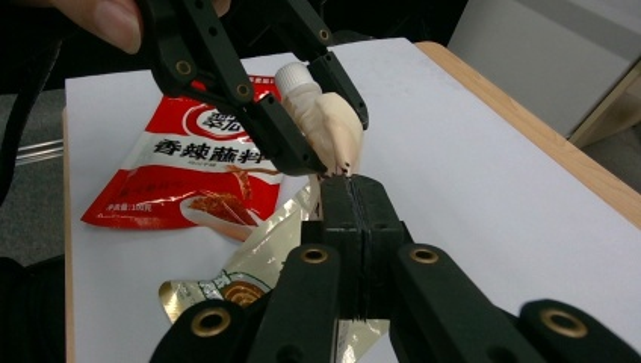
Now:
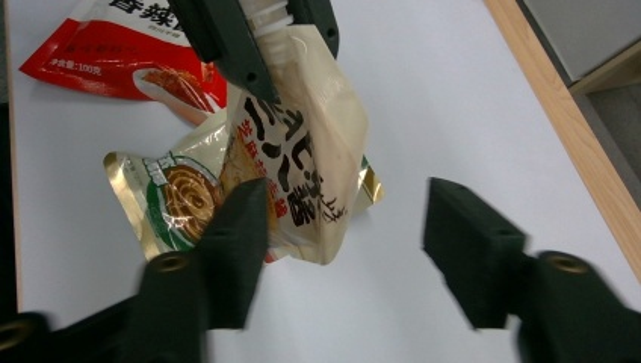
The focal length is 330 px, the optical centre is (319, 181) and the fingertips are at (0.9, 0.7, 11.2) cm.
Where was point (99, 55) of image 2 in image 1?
[149, 194]
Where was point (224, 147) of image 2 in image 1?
[273, 256]
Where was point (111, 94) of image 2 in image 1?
[161, 227]
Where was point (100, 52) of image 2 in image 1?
[150, 191]
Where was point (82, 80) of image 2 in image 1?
[135, 219]
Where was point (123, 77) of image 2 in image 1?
[171, 209]
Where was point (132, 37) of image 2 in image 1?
[175, 173]
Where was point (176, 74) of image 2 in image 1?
[219, 197]
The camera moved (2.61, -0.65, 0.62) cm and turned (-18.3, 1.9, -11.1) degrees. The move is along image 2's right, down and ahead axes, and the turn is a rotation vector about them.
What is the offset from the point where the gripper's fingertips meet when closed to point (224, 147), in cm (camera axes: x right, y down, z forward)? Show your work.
Same point in image 1: (273, 256)
Lens distortion: small
Without the rotation = (273, 256) rotated by (18.3, -1.9, 11.1) degrees = (259, 139)
Shift in x = 259 - 224 = 35 px
Pixels from centre = 259 - 319 = -60 px
Depth = (focal length × move right - pixels from centre × move ahead) / shift = (330 × 2.61 - (-60) × 0.62) / 35 = (861.3 - (-37.2)) / 35 = 898.5 / 35 = 25.7 cm
Right of the camera = (x - centre x) × depth / focal length = (224 - 319) × 25.7 / 330 = -7.4 cm
Down from the camera = (y - centre y) × depth / focal length = (147 - 181) × 25.7 / 330 = -2.6 cm
Offset = (right, down, depth) - fingertips = (-7.4, -2.6, 25.7) - (0.9, 0.7, 11.2) = (-8.3, -3.3, 14.5) cm
Would closing now pinch that exact spot? no
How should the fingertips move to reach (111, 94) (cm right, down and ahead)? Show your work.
Same point in image 1: (161, 227)
Lens distortion: small
Without the rotation = (161, 227) rotated by (18.3, -1.9, 11.1) degrees = (148, 87)
Shift in x = 148 - 111 = 37 px
Pixels from centre = 148 - 319 = -171 px
Depth = (focal length × move right - pixels from centre × move ahead) / shift = (330 × 2.61 - (-171) × 0.62) / 37 = (861.3 - (-106.02)) / 37 = 967.32 / 37 = 26.1 cm
Right of the camera ≈ -16.7 cm
Down from the camera ≈ -6.9 cm
Offset = (right, down, depth) - fingertips = (-16.7, -6.9, 26.1) - (0.9, 0.7, 11.2) = (-17.6, -7.6, 14.9) cm
Would closing now pinch that exact spot? no
